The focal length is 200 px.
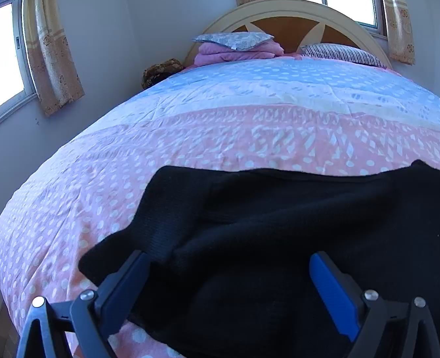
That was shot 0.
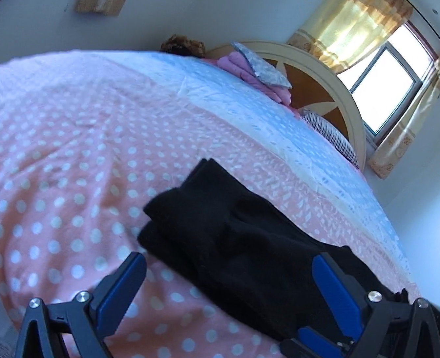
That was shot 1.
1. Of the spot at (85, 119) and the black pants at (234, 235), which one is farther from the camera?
the spot at (85, 119)
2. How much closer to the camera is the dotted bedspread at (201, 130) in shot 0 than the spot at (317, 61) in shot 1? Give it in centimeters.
113.4 centimeters
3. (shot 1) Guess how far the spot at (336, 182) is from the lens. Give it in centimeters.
about 61.6 centimeters
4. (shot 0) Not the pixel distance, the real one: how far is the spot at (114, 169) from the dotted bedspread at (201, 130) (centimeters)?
about 14.0 centimeters
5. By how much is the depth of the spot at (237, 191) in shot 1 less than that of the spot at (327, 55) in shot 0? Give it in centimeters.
86.3 centimeters
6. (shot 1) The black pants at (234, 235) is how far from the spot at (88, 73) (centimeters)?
about 40.3 centimeters
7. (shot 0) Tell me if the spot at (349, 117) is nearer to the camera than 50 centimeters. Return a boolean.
true
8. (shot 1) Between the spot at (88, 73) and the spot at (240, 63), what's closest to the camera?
the spot at (88, 73)
